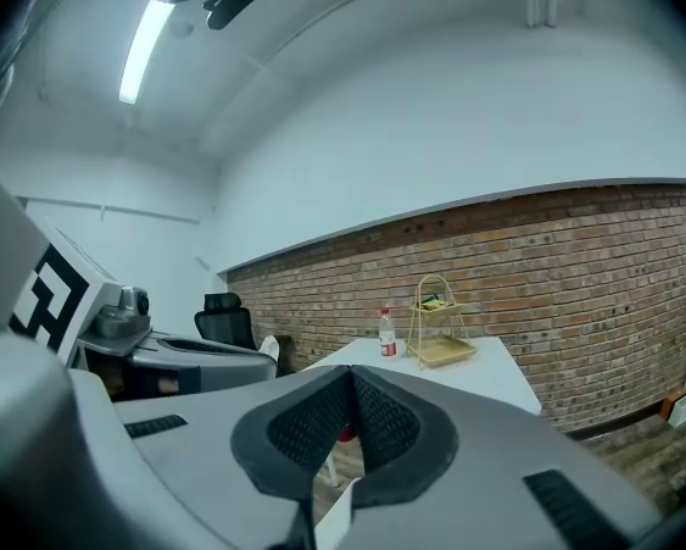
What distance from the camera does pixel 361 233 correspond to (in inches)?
45.12

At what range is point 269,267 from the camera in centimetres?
166.9

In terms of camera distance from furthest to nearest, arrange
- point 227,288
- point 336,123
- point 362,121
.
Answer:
point 227,288 > point 336,123 > point 362,121

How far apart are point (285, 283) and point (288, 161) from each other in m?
1.021

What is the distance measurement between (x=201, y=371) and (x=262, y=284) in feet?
5.904

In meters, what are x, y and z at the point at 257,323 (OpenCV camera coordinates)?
(-0.882, 0.499, 1.790)

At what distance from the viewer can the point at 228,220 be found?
1.973 metres

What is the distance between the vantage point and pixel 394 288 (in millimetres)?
1026

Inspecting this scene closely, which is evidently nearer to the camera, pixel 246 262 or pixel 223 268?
pixel 246 262

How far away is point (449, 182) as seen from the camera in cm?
74.5

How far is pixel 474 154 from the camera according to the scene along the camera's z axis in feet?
2.189

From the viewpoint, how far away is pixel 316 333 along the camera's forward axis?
1342 millimetres

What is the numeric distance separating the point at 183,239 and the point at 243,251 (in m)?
1.034

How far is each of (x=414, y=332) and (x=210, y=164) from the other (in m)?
3.323

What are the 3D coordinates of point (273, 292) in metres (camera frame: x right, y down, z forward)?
(-0.634, 0.154, 1.633)

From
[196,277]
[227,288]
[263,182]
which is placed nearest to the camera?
[263,182]

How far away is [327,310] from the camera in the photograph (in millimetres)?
1287

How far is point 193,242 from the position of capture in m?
1.998

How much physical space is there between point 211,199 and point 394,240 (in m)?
2.613

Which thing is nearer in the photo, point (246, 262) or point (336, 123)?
point (336, 123)

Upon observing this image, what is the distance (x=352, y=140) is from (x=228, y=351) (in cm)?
128.9

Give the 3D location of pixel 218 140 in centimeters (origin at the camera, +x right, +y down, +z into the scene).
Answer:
(-186.0, -199.4, 212.9)

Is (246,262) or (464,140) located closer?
(464,140)
